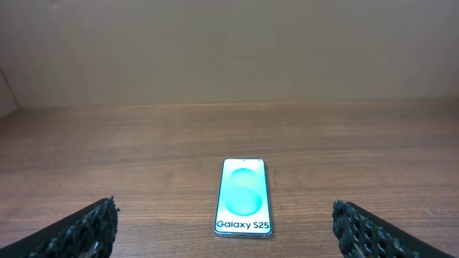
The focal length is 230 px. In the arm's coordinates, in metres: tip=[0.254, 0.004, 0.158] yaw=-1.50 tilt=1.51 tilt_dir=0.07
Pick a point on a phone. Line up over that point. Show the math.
Phone: at (242, 214)
Where the gripper would land: below the picture
Error right in the picture ≈ 0.015 m
Error up in the picture ≈ 0.137 m
Picture right, in the arm's axes = (cos(yaw), sin(yaw)) = (cos(-1.50), sin(-1.50)) = (0.071, -0.997)
Picture up, in the arm's axes = (-sin(yaw), cos(yaw)) = (0.997, 0.071)
Move = error right · picture right + error up · picture up = 0.015 · (0.071, -0.997) + 0.137 · (0.997, 0.071) = (0.138, -0.005) m
New position = tip + move = (0.254, 0.004) + (0.138, -0.005) = (0.392, -0.001) m
Distance to move = √(0.138² + (-0.005)²) = 0.138 m
Lined up already (within 0.02 m)? 0.138 ≥ 0.02, so no
